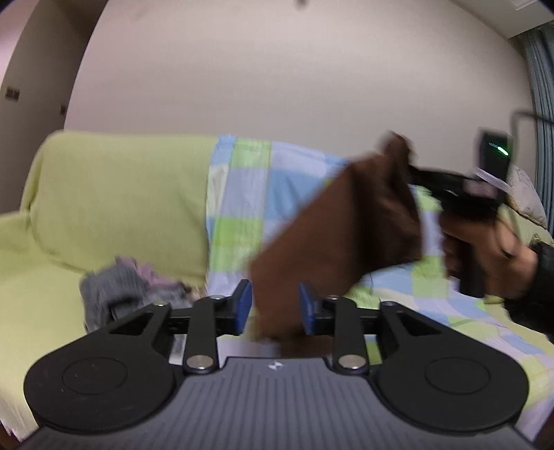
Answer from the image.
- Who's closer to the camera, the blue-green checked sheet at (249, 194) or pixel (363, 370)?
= pixel (363, 370)
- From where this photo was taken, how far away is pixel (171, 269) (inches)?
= 27.0
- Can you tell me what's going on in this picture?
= A black gripper is in front of a pale green padded surface partly draped with a checked cloth, with a crumpled grey cloth on the left, a blurry brown shape in the middle and part of another dark mechanical device on the right.
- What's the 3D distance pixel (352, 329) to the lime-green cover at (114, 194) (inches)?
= 31.2
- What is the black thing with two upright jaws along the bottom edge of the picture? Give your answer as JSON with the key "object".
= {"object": "gripper"}
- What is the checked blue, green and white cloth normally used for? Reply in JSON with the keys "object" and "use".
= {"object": "checked cloth", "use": "covering furniture such as a bed or sofa"}
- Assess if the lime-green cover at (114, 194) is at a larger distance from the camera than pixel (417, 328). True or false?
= True
